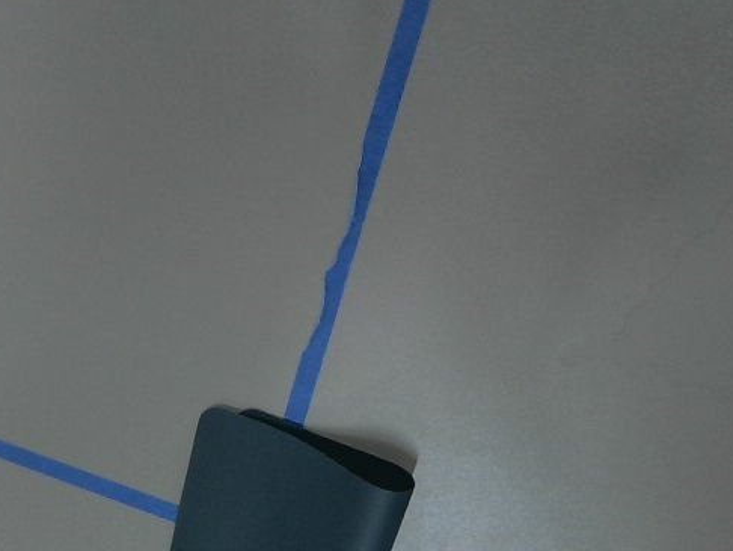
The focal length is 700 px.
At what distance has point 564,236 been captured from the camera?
0.282 m

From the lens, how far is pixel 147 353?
0.325 meters

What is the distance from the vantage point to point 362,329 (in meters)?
0.305

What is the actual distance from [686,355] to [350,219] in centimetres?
15.0

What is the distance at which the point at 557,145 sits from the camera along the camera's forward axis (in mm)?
275

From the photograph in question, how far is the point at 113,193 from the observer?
311mm

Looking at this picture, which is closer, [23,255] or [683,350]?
[683,350]

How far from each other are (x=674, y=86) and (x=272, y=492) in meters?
0.239

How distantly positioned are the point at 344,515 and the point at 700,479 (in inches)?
6.05

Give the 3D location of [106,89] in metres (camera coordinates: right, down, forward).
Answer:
(-0.111, -0.079, 0.302)

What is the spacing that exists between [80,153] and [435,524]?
0.232 metres

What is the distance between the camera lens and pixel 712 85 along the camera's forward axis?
26.2 centimetres

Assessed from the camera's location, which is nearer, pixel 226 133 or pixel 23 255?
pixel 226 133

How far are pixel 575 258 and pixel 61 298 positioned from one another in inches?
9.16

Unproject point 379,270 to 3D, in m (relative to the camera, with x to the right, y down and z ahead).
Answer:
(0.006, -0.002, 0.298)

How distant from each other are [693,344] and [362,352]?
0.137 m

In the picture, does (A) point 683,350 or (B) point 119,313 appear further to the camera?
(B) point 119,313

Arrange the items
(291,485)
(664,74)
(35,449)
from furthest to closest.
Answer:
1. (35,449)
2. (291,485)
3. (664,74)

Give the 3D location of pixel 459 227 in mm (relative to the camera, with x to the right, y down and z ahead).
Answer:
(38, -20, 288)

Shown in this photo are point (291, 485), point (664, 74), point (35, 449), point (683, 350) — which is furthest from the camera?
point (35, 449)

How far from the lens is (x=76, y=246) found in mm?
319

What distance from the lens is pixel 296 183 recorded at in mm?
296

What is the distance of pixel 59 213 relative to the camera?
31.7 cm
